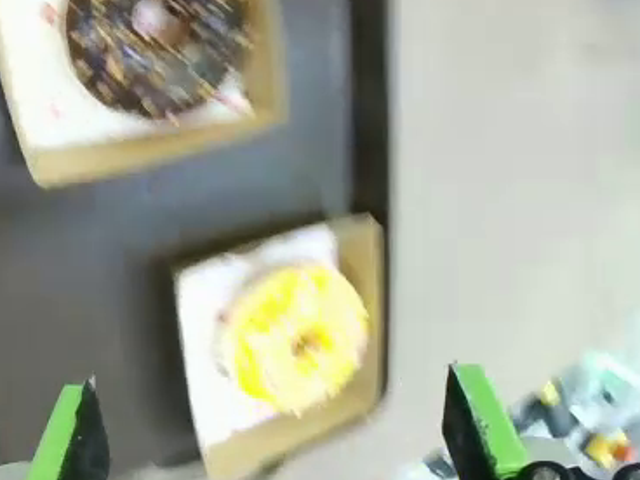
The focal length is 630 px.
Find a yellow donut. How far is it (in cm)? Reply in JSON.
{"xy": [293, 343], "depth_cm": 36.5}
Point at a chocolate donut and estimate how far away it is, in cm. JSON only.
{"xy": [157, 7], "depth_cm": 27.3}
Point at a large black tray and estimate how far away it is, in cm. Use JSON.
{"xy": [33, 287], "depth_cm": 31.0}
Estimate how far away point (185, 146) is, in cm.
30.0
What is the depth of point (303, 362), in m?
0.372
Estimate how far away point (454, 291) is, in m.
0.487
